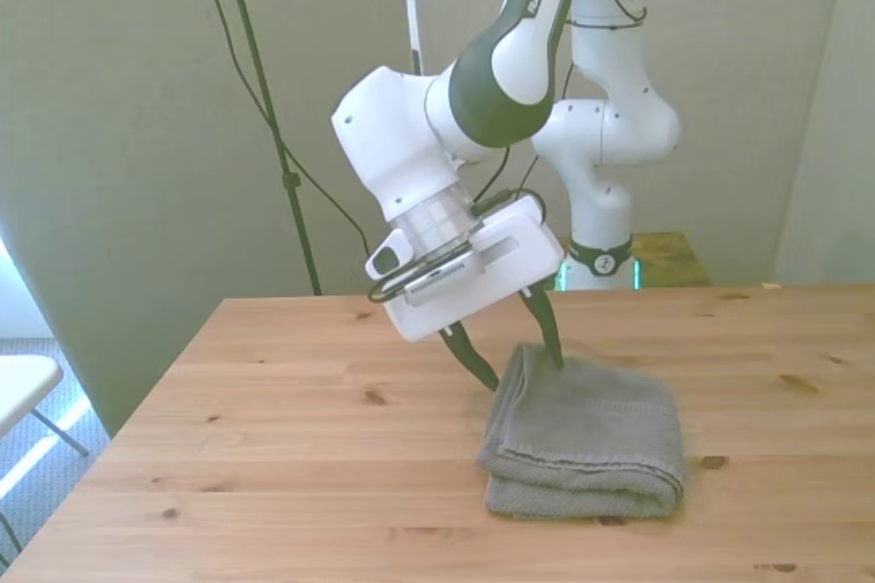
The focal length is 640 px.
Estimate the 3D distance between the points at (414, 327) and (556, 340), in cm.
15.5
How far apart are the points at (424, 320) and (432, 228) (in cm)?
11.4
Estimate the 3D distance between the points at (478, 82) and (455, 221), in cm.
13.1
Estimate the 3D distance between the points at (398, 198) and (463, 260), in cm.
9.1
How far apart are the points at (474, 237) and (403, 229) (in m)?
0.071
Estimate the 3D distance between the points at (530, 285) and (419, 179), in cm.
15.2
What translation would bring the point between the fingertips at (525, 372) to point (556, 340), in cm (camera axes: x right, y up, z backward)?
3.2, 3.6, 2.8
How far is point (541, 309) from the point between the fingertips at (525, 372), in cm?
8.4
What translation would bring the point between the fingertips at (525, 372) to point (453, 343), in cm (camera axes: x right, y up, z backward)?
-7.9, 3.3, 0.8
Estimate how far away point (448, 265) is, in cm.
66.9
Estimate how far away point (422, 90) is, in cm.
65.0
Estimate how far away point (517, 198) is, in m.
0.638
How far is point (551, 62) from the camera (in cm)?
60.4
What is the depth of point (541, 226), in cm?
64.3
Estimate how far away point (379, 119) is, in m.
0.600
